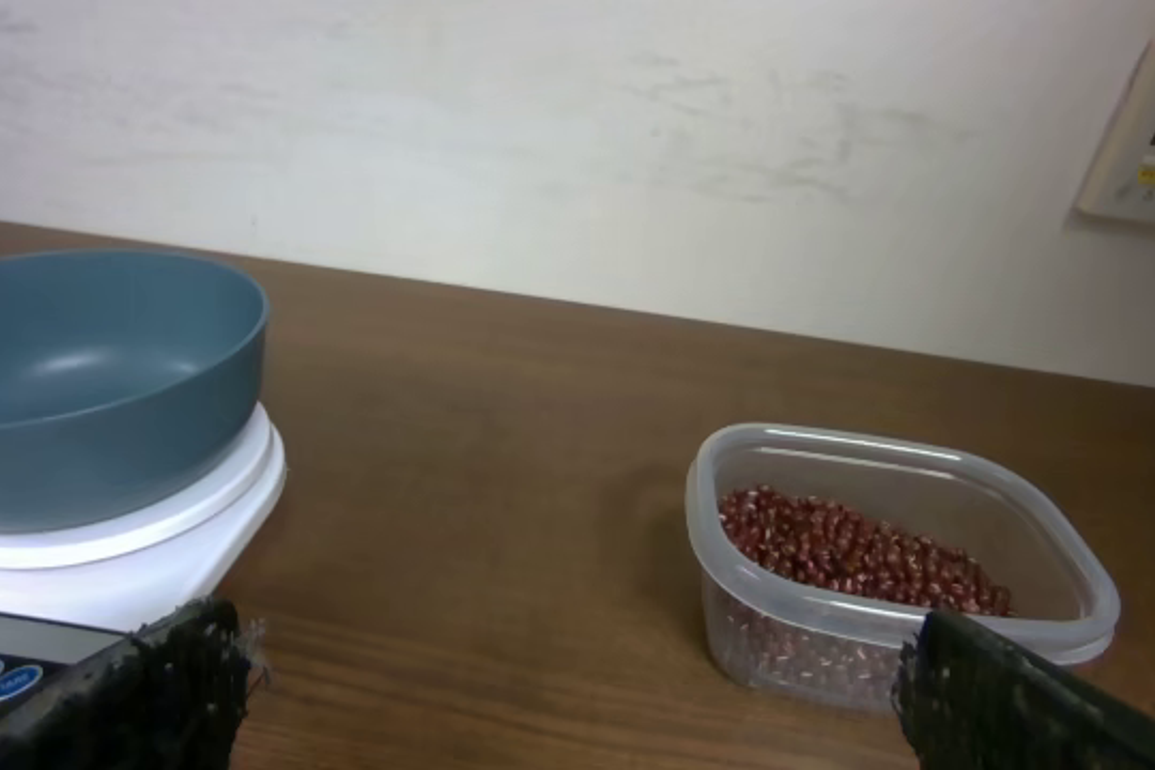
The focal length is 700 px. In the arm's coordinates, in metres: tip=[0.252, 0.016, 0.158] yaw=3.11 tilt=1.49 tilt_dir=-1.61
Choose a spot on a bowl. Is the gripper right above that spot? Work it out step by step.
Bowl: pixel (84, 351)
Going straight down, the gripper lands: below the image
Error right in the image ~ -0.253 m
Error up in the image ~ 0.252 m
Image right, in the arm's axes = (cos(yaw), sin(yaw)) = (cos(3.11), sin(3.11)) = (-1.000, 0.032)
Image up, in the arm's axes = (-sin(yaw), cos(yaw)) = (-0.032, -1.000)
Move = error right * image right + error up * image up = -0.253 * (-1.000, 0.032) + 0.252 * (-0.032, -1.000) = (0.245, -0.260) m
Goal = tip + move = (0.252, 0.016) + (0.245, -0.260) = (0.497, -0.244) m
Length of the move = sqrt(0.245**2 + (-0.260)**2) = 0.357 m
Lined up (within 0.02 m)? 0.357 >= 0.02, so no
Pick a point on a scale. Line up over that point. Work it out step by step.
Scale: pixel (22, 599)
Going straight down, the gripper lands: below the image
Error right in the image ~ -0.204 m
Error up in the image ~ 0.123 m
Image right, in the arm's axes = (cos(yaw), sin(yaw)) = (cos(3.11), sin(3.11)) = (-1.000, 0.032)
Image up, in the arm's axes = (-sin(yaw), cos(yaw)) = (-0.032, -1.000)
Move = error right * image right + error up * image up = -0.204 * (-1.000, 0.032) + 0.123 * (-0.032, -1.000) = (0.200, -0.130) m
Goal = tip + move = (0.252, 0.016) + (0.200, -0.130) = (0.452, -0.114) m
Length of the move = sqrt(0.200**2 + (-0.130)**2) = 0.239 m
Lined up to begin with (within 0.02 m)? 0.239 >= 0.02, so no
